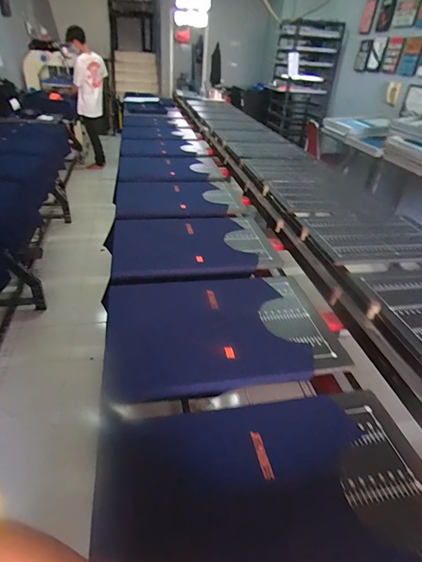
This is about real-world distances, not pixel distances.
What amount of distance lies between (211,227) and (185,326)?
1.815 ft

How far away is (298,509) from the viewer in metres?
0.569

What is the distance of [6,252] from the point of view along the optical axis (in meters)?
1.817

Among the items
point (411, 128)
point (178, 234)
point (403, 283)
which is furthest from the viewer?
point (411, 128)

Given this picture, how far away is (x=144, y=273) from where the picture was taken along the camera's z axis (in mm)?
1065

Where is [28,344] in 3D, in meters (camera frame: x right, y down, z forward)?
(-0.947, 0.331, 1.774)

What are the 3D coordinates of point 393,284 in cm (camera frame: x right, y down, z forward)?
(59.4, 1.0, 111.6)

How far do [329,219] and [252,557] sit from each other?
1.329 meters

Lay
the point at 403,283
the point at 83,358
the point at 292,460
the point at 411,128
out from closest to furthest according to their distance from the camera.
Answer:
1. the point at 292,460
2. the point at 403,283
3. the point at 83,358
4. the point at 411,128

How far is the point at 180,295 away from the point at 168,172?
1077 mm

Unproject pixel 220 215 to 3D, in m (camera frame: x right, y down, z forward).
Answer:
(0.043, -0.287, 1.491)

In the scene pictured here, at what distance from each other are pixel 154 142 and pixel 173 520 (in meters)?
2.289

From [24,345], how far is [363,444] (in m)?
1.678

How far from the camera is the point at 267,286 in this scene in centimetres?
107.4

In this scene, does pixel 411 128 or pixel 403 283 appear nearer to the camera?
pixel 403 283

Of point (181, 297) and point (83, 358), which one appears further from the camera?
point (83, 358)

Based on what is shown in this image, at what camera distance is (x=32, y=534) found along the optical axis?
15.21 inches

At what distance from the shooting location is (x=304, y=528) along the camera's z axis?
0.546 metres

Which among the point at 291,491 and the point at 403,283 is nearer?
the point at 291,491

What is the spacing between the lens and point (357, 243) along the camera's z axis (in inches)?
54.19

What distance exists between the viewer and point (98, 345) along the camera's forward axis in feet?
6.059

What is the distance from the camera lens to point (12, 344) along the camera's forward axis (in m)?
1.764

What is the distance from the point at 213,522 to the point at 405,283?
93.4 cm
